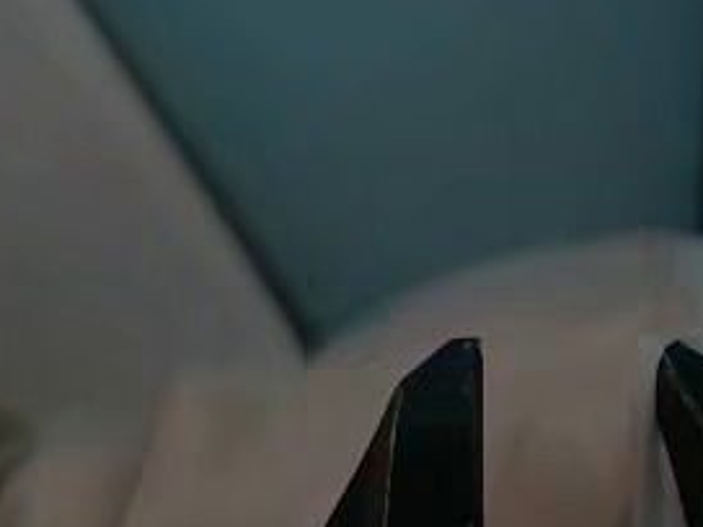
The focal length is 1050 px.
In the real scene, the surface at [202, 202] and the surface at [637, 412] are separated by thirty-three centimetres, point to point.
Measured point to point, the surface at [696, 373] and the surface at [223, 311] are thirty-five centimetres apart.
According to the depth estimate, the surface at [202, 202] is forty-two centimetres from the camera.
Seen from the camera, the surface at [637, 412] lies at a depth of ten centimetres.
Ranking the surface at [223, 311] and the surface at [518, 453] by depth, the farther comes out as the surface at [223, 311].
